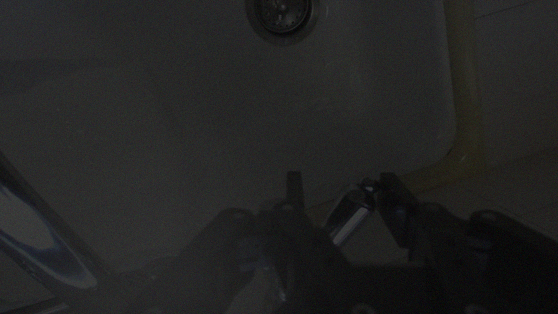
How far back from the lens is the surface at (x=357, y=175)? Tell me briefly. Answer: 416 mm or so.
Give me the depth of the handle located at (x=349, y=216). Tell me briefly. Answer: Its depth is about 170 mm.
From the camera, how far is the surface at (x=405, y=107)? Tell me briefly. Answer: It's 451 mm away.
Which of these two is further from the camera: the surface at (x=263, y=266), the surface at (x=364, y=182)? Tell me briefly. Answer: The more distant is the surface at (x=364, y=182).
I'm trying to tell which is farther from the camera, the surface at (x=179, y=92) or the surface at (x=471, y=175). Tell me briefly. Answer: The surface at (x=179, y=92).
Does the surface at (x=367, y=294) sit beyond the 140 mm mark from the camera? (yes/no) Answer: No.
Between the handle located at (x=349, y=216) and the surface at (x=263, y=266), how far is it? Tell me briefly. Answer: About 65 mm apart.
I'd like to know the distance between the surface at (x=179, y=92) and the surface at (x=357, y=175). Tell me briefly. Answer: About 287 mm.
